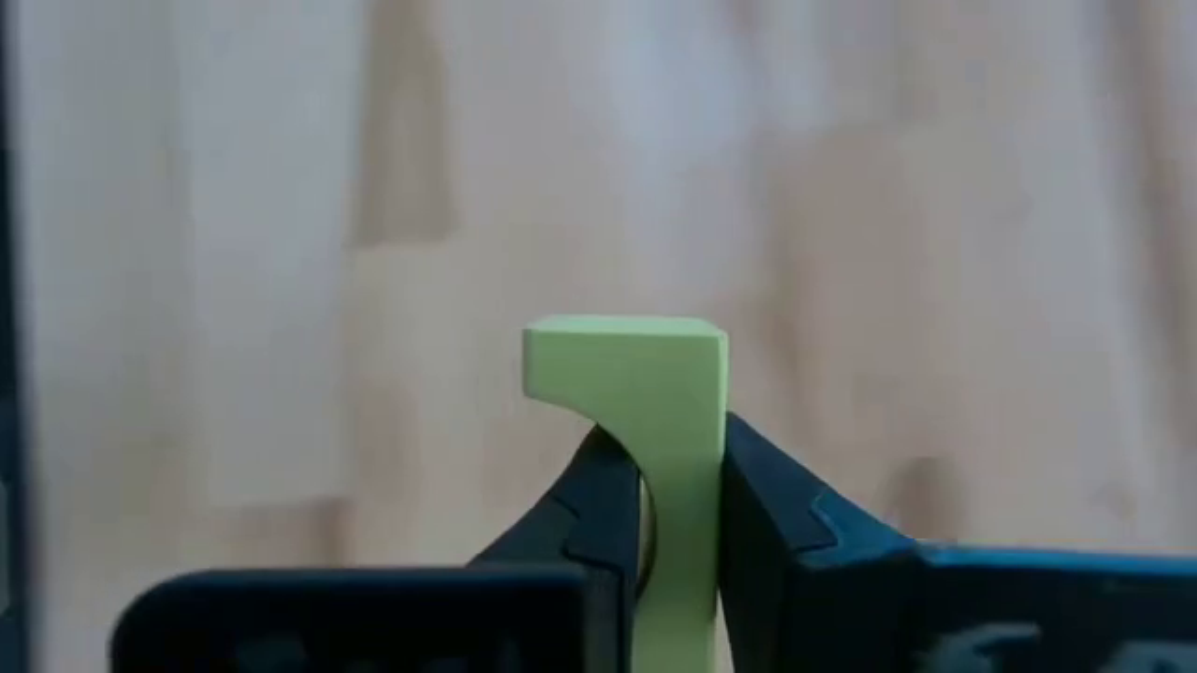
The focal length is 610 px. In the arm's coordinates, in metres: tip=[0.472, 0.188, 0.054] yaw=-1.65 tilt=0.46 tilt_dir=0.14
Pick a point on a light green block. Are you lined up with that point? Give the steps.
Light green block: at (627, 365)
Spot straight below the gripper: (673, 425)
Gap right in the image ≈ -0.005 m
Gap up in the image ≈ 0.013 m
Image right, in the arm's axes = (cos(yaw), sin(yaw)) = (cos(-1.65), sin(-1.65)) = (-0.079, -0.997)
Image up, in the arm's axes = (-sin(yaw), cos(yaw)) = (0.997, -0.079)
Move = gap right · image right + gap up · image up = -0.005 · (-0.079, -0.997) + 0.013 · (0.997, -0.079) = (0.013, 0.004) m
Goal = tip + move = (0.472, 0.188) + (0.013, 0.004) = (0.485, 0.192) m
Length of the move = √(0.013² + 0.004²) = 0.014 m
Lined up (within 0.02 m)? 0.014 < 0.02, so yes
